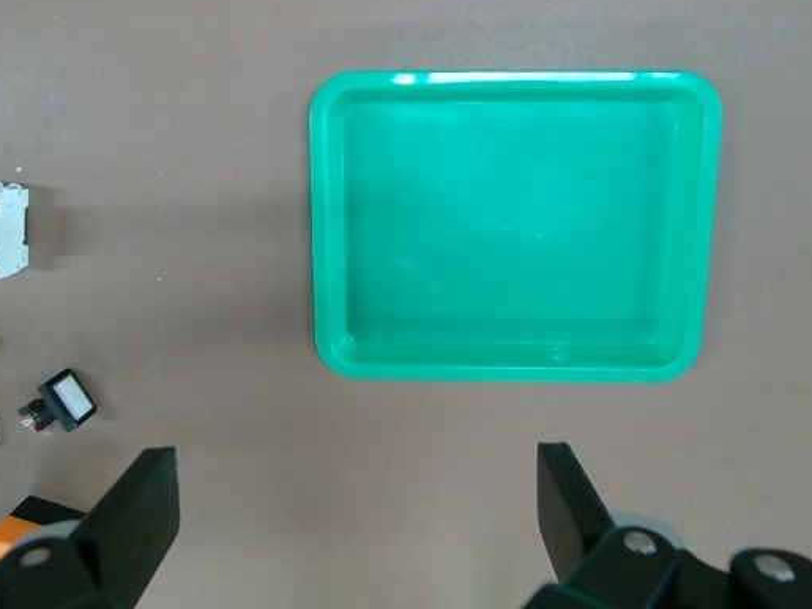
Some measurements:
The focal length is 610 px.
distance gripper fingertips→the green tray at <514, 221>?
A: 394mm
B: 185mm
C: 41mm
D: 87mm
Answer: A: 394mm
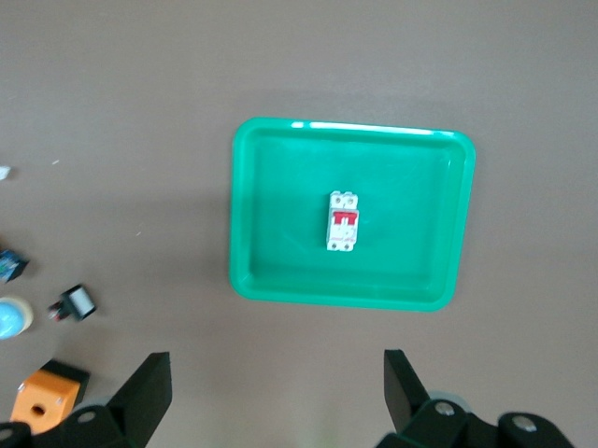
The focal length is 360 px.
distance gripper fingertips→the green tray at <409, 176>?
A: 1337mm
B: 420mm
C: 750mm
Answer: B: 420mm
